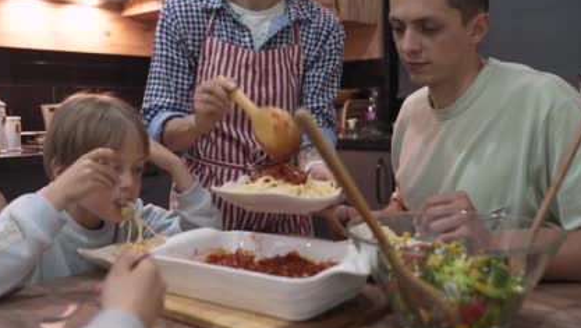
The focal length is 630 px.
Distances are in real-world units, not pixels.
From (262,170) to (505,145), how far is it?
55 centimetres

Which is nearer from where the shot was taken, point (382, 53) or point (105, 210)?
point (105, 210)

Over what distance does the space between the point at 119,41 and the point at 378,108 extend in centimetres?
160

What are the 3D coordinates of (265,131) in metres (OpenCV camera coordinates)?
(-0.05, -0.06, 1.19)

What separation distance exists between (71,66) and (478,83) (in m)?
2.44

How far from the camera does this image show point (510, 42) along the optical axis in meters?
3.45

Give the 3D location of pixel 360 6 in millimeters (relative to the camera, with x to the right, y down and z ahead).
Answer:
(410, -927, 3680)

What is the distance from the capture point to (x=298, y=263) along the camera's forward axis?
41.3 inches

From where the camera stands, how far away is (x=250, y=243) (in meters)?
1.22

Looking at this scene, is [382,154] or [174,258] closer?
[174,258]

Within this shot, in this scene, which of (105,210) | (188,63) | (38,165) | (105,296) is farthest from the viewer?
(38,165)

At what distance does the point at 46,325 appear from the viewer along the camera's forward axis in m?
0.93

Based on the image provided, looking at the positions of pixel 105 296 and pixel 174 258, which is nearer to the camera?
pixel 105 296

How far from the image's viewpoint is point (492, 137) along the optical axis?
145 cm

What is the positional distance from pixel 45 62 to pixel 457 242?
9.15 ft

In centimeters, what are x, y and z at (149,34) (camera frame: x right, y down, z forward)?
(-81, -74, 356)

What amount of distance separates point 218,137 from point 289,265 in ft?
2.36

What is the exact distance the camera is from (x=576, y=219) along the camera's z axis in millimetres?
1231

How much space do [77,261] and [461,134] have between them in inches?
37.8

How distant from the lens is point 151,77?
166 centimetres

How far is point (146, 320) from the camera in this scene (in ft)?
2.39

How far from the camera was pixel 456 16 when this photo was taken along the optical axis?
1.48m

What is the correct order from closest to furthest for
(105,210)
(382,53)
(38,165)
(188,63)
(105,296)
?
1. (105,296)
2. (105,210)
3. (188,63)
4. (38,165)
5. (382,53)
